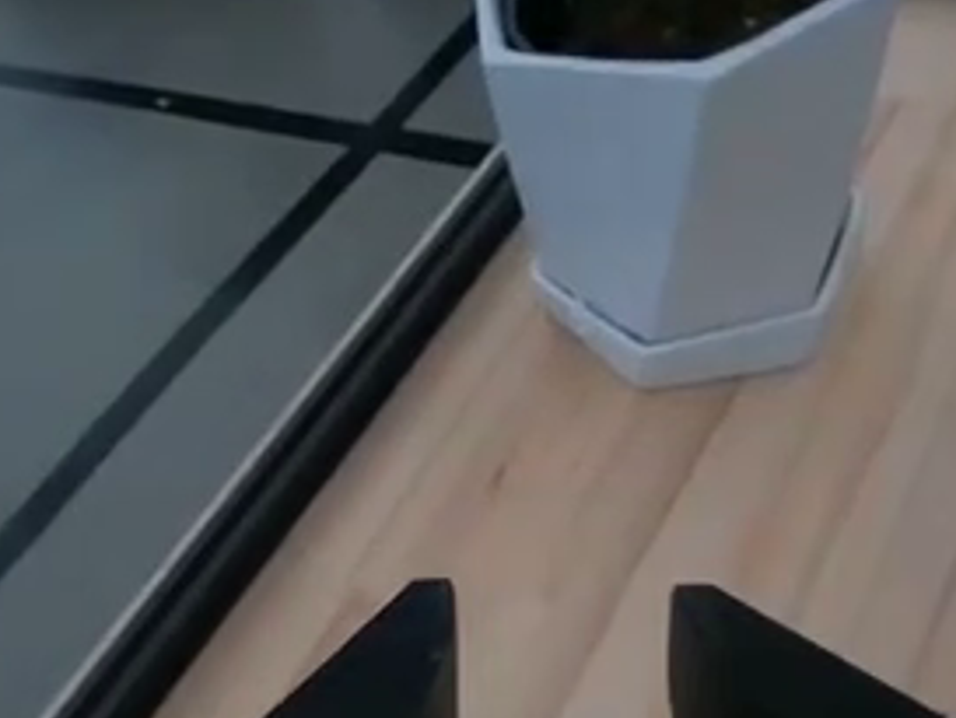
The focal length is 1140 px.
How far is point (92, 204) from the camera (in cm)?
228.4
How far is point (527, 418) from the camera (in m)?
0.448
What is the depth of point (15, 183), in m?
2.404
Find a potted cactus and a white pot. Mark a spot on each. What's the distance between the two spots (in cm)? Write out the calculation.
Potted cactus: at (681, 12), depth ≈ 35.0 cm
White pot: at (681, 159), depth ≈ 34.8 cm
Gap in the image plane ≈ 4.6 cm
Depth gap = 35.0 − 34.8 = 0.2 cm
Total distance = √(gap in the image plane² + depth gap²) = √(4.6² + 0.2²) = 4.6 cm
